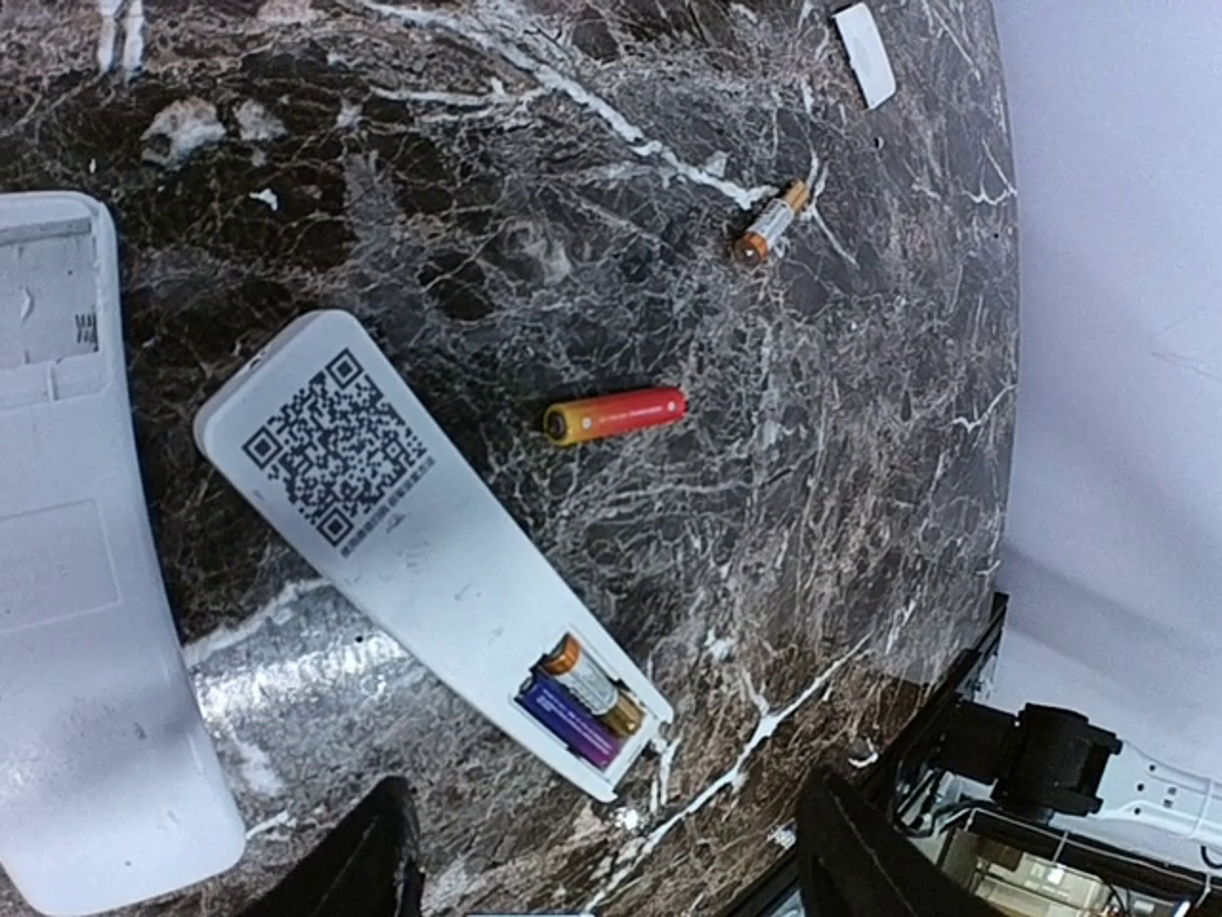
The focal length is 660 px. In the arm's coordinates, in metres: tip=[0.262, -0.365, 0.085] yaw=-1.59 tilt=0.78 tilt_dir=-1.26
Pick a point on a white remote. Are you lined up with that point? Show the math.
White remote: at (384, 499)
Going straight down, the gripper lands at: (440, 688)
Gap right in the image ≈ -0.008 m
Gap up in the image ≈ 0.043 m
Image right, in the arm's axes = (cos(yaw), sin(yaw)) = (cos(-1.59), sin(-1.59)) = (-0.019, -1.000)
Image up, in the arm's axes = (-sin(yaw), cos(yaw)) = (1.000, -0.019)
Move = gap right × image right + gap up × image up = -0.008 × (-0.019, -1.000) + 0.043 × (1.000, -0.019) = (0.043, 0.007) m
New position = tip + move = (0.262, -0.365) + (0.043, 0.007) = (0.305, -0.358) m
Distance to move = √(0.043² + 0.007²) = 0.044 m
Lined up (within 0.02 m)? 0.044 ≥ 0.02, so no
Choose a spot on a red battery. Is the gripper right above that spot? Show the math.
Red battery: at (613, 413)
Going straight down, the gripper lands at: (440, 688)
Gap right in the image ≈ 0.059 m
Gap up in the image ≈ 0.051 m
Image right, in the arm's axes = (cos(yaw), sin(yaw)) = (cos(-1.59), sin(-1.59)) = (-0.019, -1.000)
Image up, in the arm's axes = (-sin(yaw), cos(yaw)) = (1.000, -0.019)
Move = gap right × image right + gap up × image up = 0.059 × (-0.019, -1.000) + 0.051 × (1.000, -0.019) = (0.050, -0.060) m
New position = tip + move = (0.262, -0.365) + (0.050, -0.060) = (0.312, -0.425) m
Distance to move = √(0.050² + (-0.060)²) = 0.078 m
Lined up (within 0.02 m)? 0.078 ≥ 0.02, so no
